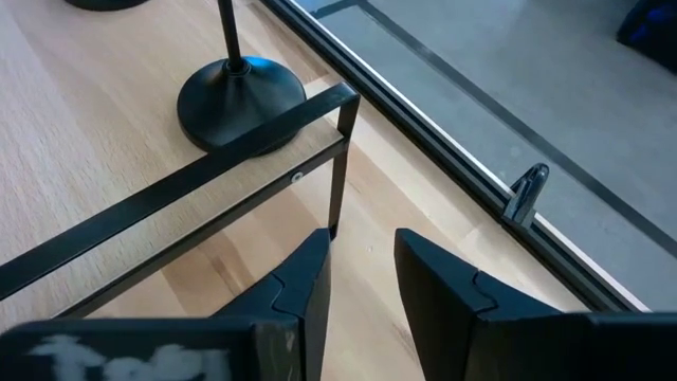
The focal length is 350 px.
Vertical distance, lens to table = 29.3 centimetres.
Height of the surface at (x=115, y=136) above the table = 14.7 centimetres.
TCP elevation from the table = 19.0 centimetres.
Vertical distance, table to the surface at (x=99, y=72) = 14.6 centimetres.
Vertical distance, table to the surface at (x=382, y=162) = 0.0 centimetres.
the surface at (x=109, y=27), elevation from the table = 14.6 centimetres.
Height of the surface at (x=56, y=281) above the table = 14.7 centimetres.
